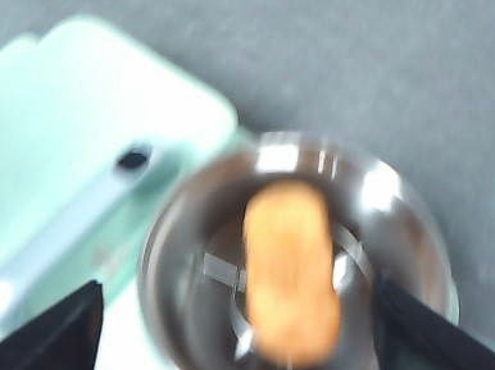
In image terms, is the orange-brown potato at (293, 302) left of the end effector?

Nope

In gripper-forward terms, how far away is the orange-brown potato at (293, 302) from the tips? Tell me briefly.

0.134 metres.

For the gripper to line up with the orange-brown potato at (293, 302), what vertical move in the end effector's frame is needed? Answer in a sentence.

Offset is 0.096 metres down.

